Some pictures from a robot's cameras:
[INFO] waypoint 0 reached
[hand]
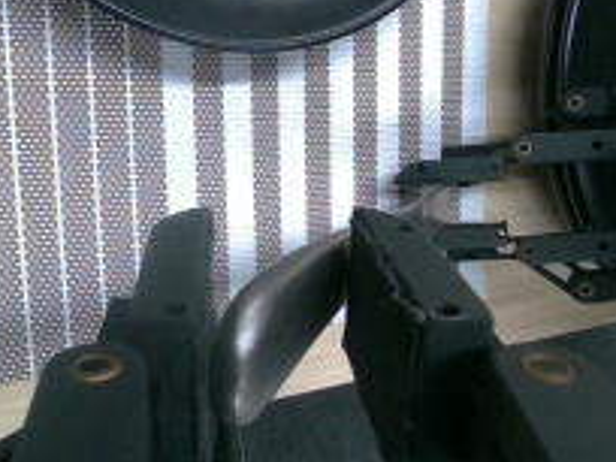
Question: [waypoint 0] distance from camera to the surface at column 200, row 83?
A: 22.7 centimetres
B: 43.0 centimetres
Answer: A

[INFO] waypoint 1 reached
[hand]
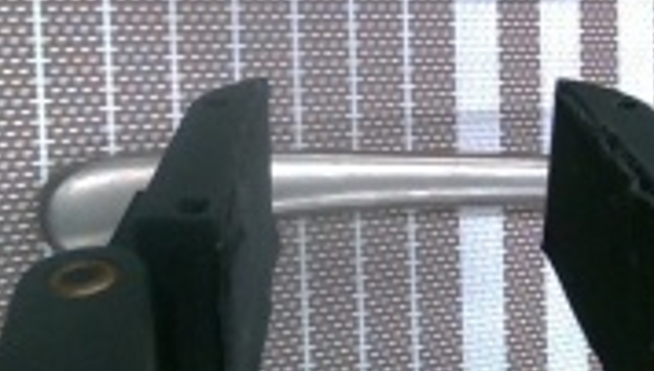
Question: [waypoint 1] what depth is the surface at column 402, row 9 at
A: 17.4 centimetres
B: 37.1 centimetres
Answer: A

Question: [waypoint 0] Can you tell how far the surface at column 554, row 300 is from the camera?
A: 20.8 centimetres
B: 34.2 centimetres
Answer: B

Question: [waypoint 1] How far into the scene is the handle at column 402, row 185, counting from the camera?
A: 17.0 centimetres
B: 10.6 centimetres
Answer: A

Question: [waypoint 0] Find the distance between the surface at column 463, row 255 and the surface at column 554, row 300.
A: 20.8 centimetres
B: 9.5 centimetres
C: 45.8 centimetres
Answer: B

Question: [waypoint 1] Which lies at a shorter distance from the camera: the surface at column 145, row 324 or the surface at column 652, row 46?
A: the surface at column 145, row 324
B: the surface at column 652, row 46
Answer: A

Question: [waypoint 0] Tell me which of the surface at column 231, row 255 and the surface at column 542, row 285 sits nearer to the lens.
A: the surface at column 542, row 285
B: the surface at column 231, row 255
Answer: B

